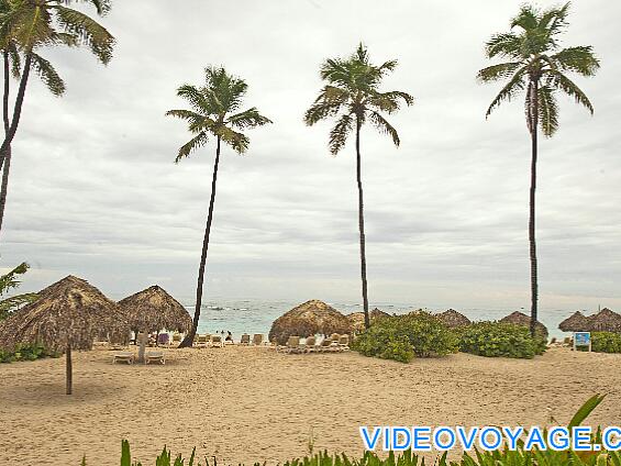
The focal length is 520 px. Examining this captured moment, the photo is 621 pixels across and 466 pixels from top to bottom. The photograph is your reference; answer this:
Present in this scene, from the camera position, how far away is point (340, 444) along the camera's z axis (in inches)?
360

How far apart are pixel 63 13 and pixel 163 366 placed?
484 inches

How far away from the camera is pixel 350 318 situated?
27970 millimetres

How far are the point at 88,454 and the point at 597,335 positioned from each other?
2425cm

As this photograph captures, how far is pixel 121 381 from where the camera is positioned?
14415 mm

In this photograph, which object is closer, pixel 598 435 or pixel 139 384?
pixel 598 435

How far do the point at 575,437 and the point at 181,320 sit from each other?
19.0m

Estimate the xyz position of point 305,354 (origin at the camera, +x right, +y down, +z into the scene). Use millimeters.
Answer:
(-216, 4783, 20471)

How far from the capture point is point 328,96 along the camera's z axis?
23.3m

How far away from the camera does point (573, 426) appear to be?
234cm

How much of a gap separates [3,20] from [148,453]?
1544cm

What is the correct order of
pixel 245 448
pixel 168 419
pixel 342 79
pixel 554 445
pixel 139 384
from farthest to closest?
pixel 342 79, pixel 139 384, pixel 168 419, pixel 245 448, pixel 554 445

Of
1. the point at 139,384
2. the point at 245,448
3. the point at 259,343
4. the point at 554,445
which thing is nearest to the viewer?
the point at 554,445

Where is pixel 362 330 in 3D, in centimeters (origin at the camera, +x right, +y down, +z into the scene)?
(218, 411, 2192)

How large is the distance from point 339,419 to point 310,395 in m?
2.28

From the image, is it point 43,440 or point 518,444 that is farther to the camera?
point 43,440

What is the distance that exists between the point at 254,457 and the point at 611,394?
1035 cm

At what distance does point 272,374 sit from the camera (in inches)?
624

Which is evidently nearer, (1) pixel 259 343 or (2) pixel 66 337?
(2) pixel 66 337

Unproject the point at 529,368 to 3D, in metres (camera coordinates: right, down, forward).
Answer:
(7.51, 4.66, 17.79)

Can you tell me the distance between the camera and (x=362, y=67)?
23.7 m

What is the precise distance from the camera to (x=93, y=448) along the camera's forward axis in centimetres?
866

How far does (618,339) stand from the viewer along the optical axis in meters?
24.5
